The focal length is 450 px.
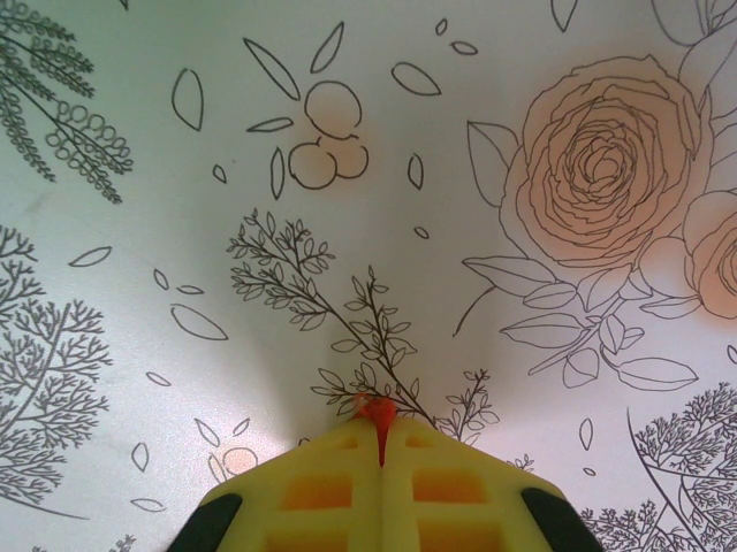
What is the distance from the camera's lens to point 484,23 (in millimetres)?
73

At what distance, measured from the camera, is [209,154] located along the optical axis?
0.074 metres

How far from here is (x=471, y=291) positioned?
0.287 feet

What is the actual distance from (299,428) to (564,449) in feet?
0.200

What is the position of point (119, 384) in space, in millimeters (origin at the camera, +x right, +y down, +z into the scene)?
(-48, 21, 84)

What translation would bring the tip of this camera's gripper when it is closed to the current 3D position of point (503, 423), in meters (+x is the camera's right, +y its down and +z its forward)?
(0.027, -0.002, 0.005)

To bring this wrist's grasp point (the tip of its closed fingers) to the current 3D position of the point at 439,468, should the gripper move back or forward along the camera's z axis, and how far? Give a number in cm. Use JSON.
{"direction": "back", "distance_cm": 2.3}

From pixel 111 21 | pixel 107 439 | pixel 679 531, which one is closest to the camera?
pixel 111 21

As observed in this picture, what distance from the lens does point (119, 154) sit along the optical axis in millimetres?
72

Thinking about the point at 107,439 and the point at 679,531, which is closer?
the point at 107,439

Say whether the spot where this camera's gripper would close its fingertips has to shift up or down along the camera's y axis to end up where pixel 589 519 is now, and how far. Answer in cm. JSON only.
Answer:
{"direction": "down", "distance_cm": 2.6}

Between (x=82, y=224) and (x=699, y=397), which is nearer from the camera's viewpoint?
(x=82, y=224)

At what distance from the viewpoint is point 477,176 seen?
0.264 ft

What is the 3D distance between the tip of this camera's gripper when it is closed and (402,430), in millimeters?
11

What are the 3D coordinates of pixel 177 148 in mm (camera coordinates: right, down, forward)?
(-32, -21, 73)

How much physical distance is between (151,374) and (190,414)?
0.011 meters

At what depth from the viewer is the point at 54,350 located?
0.265 ft

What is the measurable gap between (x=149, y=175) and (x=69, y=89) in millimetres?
16

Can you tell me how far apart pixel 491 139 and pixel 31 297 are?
85 mm

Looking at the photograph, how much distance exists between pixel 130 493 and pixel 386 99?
0.305 ft

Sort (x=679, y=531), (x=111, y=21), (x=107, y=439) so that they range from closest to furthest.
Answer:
(x=111, y=21) < (x=107, y=439) < (x=679, y=531)

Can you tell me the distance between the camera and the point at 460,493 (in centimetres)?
7.3

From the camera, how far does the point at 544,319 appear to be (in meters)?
0.091

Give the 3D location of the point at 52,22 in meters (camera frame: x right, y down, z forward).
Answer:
(-0.047, -0.038, 0.066)

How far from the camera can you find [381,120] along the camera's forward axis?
7.6cm

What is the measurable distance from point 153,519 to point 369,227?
0.078m

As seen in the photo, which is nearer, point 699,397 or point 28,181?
point 28,181
